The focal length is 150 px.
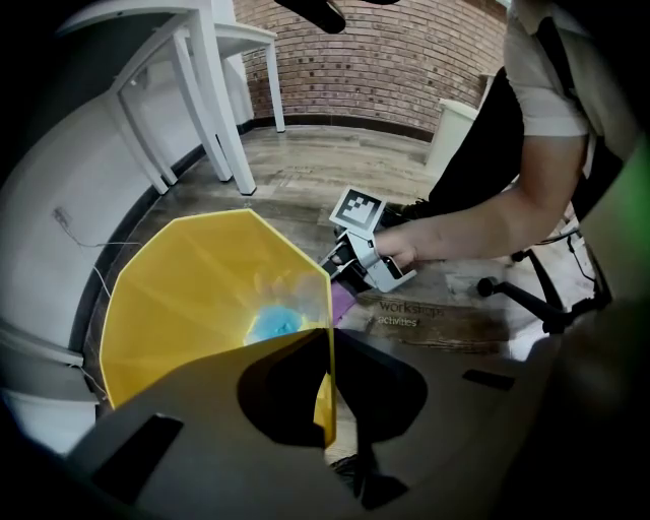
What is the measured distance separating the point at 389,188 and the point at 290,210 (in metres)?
0.43

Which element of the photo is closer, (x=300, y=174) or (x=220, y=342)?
(x=220, y=342)

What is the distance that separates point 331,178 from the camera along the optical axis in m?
0.64

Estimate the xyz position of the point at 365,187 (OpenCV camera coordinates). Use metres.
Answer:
(0.171, -0.297, 0.605)

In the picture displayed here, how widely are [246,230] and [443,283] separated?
51.0cm

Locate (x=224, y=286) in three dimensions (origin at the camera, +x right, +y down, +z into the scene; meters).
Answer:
(-0.130, 0.039, 0.177)

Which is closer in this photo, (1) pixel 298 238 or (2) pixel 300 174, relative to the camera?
(1) pixel 298 238

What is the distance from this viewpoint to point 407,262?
22.3 centimetres

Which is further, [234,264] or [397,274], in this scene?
[397,274]

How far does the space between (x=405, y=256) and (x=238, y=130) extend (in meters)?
1.62

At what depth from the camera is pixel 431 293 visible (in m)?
0.38

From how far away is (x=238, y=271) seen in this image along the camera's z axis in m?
0.18

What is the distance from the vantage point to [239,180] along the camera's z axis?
1.718ft

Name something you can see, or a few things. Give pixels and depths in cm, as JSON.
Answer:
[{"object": "thin yellow wall", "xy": [194, 296], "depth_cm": 14.9}]

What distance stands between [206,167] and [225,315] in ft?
3.66

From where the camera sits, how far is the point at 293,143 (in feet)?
2.85

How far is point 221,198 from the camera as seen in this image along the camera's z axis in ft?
1.93

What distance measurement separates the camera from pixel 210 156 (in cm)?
52.9
